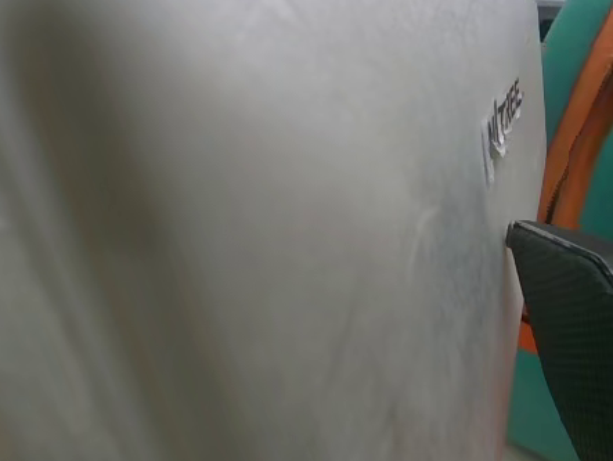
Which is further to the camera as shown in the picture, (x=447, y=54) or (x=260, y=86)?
(x=447, y=54)

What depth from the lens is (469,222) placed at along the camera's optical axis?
0.087 metres

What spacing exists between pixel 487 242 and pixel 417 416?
3.7cm

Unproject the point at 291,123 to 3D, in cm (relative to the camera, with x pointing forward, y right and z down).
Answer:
(5.8, -0.2, -1.1)

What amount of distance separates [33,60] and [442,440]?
67 millimetres

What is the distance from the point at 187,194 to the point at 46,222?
1.2 cm

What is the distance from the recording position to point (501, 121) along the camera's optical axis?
0.103 metres

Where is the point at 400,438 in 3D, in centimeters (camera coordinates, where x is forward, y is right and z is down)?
(6.7, 1.1, 2.5)

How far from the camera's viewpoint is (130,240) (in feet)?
0.156

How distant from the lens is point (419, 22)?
73 millimetres

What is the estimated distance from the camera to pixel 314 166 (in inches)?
2.38

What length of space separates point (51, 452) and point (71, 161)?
2.7 cm

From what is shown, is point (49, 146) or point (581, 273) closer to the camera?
point (49, 146)

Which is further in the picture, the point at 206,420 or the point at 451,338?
the point at 451,338

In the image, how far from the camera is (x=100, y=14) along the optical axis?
44 mm

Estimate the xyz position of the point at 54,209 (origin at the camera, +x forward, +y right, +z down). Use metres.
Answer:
(0.046, -0.021, -0.002)

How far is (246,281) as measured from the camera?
0.173ft

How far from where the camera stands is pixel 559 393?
82 millimetres

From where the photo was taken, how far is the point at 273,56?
57 mm

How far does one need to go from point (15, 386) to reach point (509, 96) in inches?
3.89

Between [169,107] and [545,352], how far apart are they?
0.071 meters
